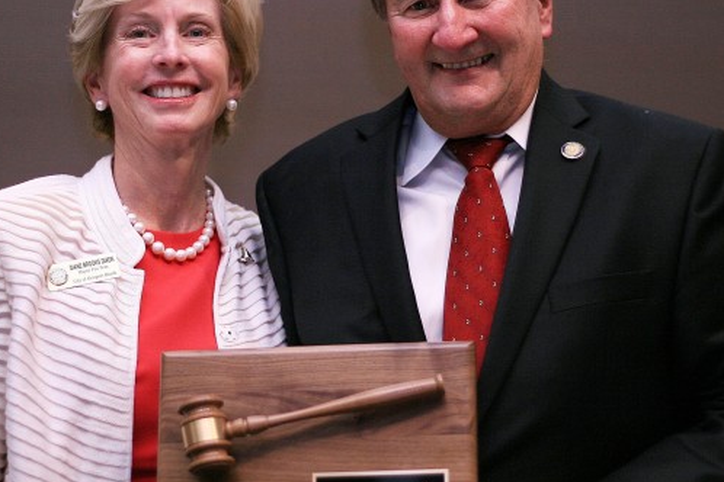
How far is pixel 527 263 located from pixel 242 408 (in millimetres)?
411

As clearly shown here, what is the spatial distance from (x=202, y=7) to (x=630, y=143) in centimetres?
68

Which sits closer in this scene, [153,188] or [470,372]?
[470,372]

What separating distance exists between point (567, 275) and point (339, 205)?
1.19 ft

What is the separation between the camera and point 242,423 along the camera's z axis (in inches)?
56.5

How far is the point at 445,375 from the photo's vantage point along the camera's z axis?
4.76 feet

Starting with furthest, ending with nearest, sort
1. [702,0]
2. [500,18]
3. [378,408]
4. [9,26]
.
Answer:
1. [702,0]
2. [9,26]
3. [500,18]
4. [378,408]

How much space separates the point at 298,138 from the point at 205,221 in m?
1.20

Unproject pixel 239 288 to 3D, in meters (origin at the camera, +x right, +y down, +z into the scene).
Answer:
(-0.19, 0.07, 1.87)

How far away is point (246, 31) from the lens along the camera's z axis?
1970 millimetres

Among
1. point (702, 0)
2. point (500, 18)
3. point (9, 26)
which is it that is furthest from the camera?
point (702, 0)

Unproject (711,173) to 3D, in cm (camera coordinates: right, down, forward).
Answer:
(46, -9, 166)

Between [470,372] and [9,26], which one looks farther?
[9,26]

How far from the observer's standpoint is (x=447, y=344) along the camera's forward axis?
1463 mm

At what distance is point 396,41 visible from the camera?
5.77 ft

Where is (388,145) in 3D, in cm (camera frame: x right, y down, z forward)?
(4, -14, 180)

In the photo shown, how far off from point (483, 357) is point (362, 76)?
170 centimetres

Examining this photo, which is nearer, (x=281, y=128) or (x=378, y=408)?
(x=378, y=408)

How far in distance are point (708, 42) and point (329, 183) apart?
1.93m

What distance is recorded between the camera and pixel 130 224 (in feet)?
6.03

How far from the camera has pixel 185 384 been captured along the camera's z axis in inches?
58.3

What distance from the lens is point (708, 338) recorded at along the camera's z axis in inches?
62.9

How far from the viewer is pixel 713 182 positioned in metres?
1.66
